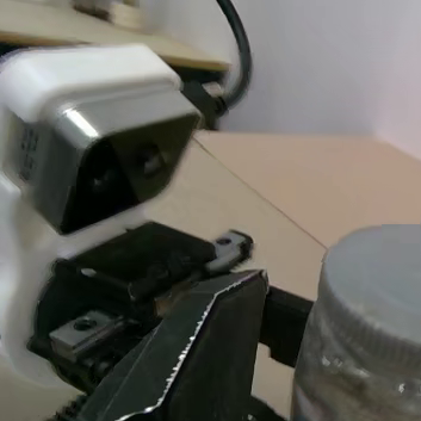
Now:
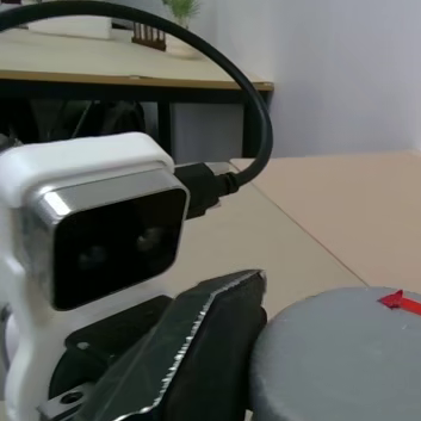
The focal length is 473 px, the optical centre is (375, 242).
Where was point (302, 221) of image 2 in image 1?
[266, 196]
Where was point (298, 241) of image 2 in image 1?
[263, 215]
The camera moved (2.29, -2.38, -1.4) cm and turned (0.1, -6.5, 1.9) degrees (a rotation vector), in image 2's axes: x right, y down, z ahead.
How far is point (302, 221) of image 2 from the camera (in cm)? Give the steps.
In image 1: (266, 196)
Lens distortion: small
Without the rotation = (266, 196) rotated by (-0.1, 6.5, -1.9) degrees = (320, 200)
Shift in y = 200 - 221 = -21 px
Pixels from centre = 200 - 242 = -42 px
Depth = (focal length * move down - pixels from centre * move ahead) / shift = (473 * (-2.38) - (-42) * (-1.4)) / (-21) = (-1125.74 - 58.8) / (-21) = -1184.54 / (-21) = 56.4 cm
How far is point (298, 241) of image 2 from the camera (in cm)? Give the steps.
In image 1: (263, 215)
Lens distortion: small
Without the rotation = (263, 215) rotated by (-0.1, 6.5, -1.9) degrees = (318, 219)
Shift in y = 219 - 241 = -22 px
Pixels from centre = 219 - 242 = -23 px
Depth = (focal length * move down - pixels from centre * move ahead) / shift = (473 * (-2.38) - (-23) * (-1.4)) / (-22) = (-1125.74 - 32.2) / (-22) = -1157.94 / (-22) = 52.6 cm
